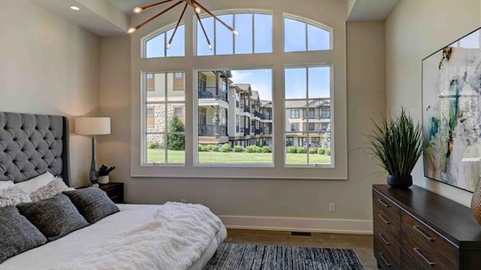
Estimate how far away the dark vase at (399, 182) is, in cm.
335.5
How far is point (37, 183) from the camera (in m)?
3.543
